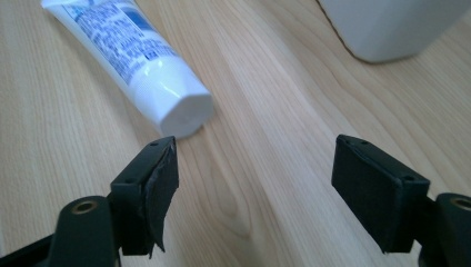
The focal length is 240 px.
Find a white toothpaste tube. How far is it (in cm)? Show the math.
Position in the image: (108, 25)
Edges: (110, 74), (156, 31)
Size in the image = sqrt((156 - 110)^2 + (74 - 31)^2) = 63 px
Real size: about 3.9 cm
Distance = focal length * real size / size in the image = 240 * 3.9 / 63 = 14.9 cm
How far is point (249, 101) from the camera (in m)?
0.168
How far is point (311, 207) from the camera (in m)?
0.143
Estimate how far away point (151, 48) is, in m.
0.139
